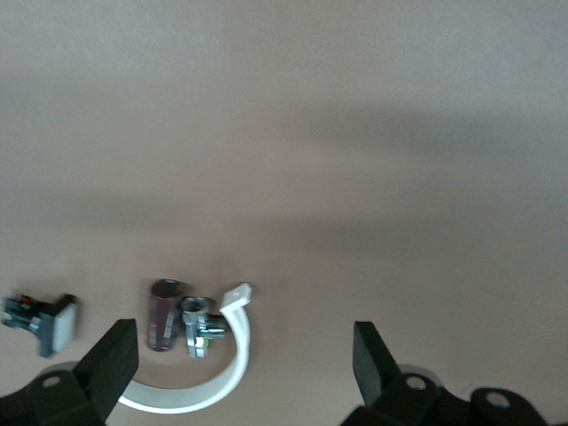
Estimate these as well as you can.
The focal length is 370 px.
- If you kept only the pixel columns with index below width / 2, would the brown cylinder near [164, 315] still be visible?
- Yes
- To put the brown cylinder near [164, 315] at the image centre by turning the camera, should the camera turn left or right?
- Left
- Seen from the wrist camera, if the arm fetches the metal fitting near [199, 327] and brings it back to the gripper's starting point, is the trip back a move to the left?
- No
